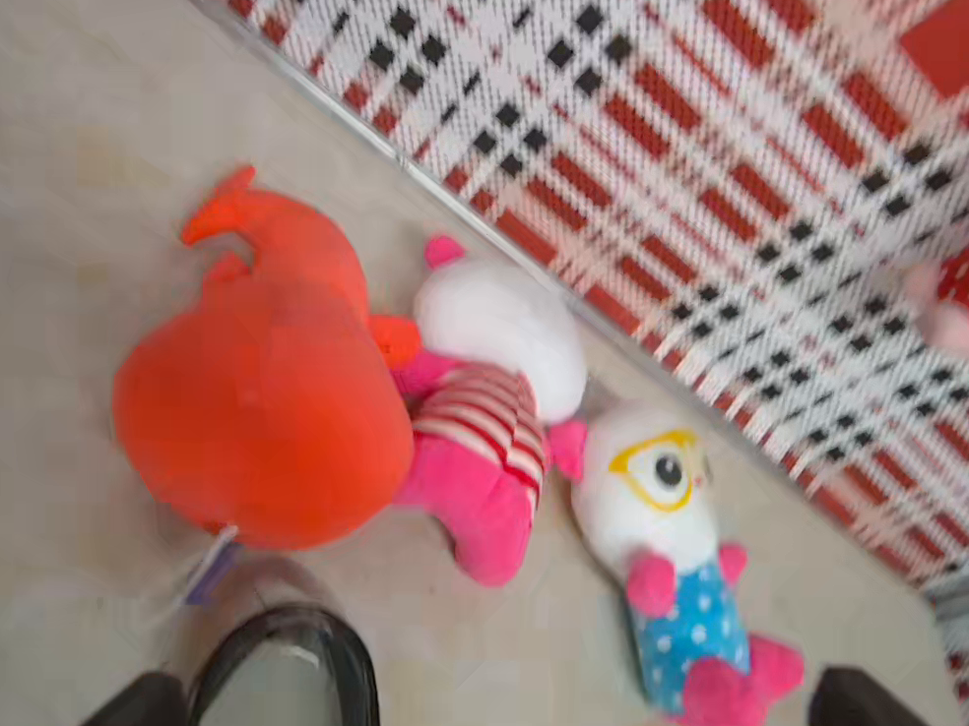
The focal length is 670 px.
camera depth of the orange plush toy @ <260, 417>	24.8 cm
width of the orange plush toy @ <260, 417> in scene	10.9 cm
